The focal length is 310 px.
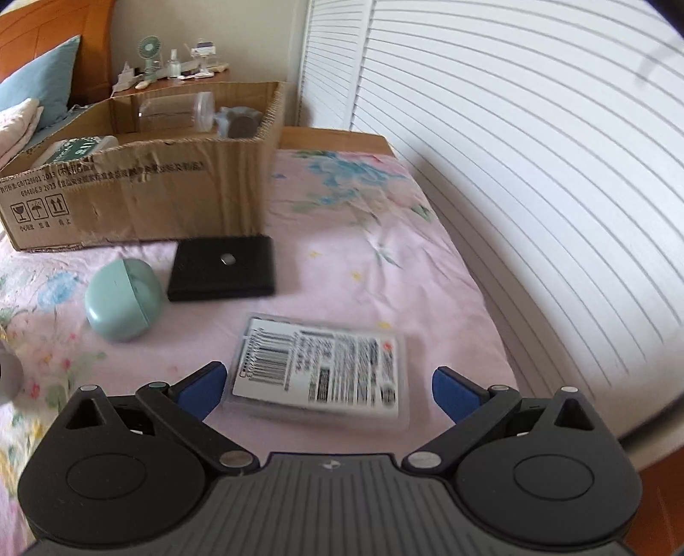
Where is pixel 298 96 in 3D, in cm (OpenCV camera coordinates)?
(-15.3, -90.7, 126.0)

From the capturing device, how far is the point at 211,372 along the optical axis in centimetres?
11.4

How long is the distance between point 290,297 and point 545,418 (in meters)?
0.152

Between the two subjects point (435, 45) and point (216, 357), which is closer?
point (216, 357)

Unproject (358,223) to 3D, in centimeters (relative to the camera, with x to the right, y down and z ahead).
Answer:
(2.1, -5.6, 24.7)

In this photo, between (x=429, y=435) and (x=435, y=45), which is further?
(x=435, y=45)

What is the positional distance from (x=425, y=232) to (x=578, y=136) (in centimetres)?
19.3

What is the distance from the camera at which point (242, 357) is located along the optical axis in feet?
0.521

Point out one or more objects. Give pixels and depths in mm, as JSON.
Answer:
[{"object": "printed label", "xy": [320, 368], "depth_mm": 160}]

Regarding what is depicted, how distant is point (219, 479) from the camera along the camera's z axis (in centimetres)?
5.1

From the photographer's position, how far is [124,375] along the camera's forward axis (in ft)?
0.457

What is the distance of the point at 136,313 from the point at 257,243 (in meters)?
0.092

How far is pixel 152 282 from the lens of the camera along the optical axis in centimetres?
16.5

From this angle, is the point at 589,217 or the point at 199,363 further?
the point at 589,217

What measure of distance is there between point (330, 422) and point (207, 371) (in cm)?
6.2

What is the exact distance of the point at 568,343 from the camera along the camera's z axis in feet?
0.856

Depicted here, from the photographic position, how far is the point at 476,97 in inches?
12.68

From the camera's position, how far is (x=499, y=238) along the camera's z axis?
0.347 meters
